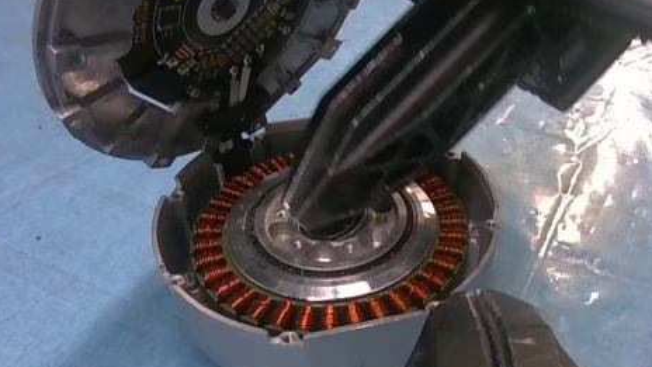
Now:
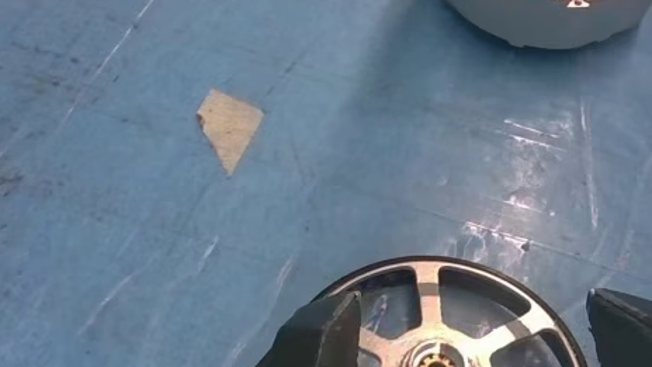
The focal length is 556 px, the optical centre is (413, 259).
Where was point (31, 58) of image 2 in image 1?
out of view
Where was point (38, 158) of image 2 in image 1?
out of view
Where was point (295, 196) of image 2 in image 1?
out of view
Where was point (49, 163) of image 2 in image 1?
out of view
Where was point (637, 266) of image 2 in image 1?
out of view
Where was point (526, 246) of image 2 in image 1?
out of view
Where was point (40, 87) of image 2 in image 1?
out of view
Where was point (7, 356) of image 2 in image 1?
out of view
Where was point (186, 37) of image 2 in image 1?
out of view
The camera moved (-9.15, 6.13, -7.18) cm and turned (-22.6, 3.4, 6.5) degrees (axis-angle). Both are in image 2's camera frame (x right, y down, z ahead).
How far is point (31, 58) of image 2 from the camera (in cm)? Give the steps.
Match in image 1: out of view, so can't triangulate
Depth ~ 21.4 cm
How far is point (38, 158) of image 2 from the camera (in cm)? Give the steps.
Match in image 1: out of view, so can't triangulate
Depth ~ 19.7 cm
